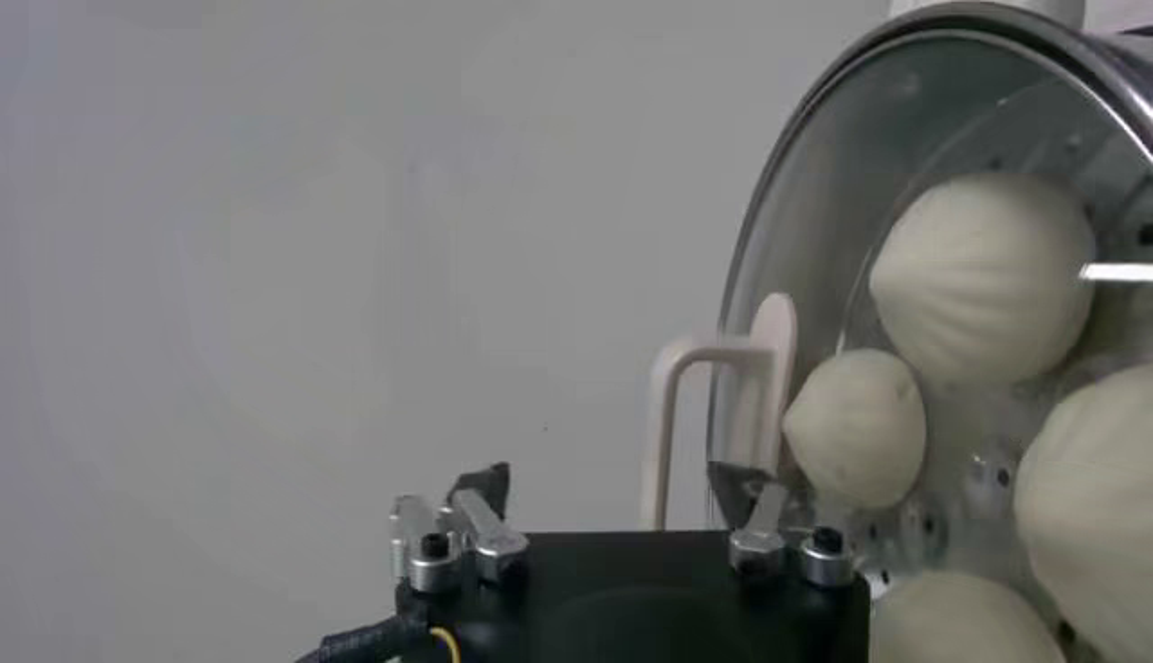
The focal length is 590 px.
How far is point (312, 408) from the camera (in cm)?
55.2
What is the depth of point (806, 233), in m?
0.310
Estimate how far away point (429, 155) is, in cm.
52.5
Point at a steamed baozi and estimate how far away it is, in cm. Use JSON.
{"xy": [982, 296], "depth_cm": 19.0}
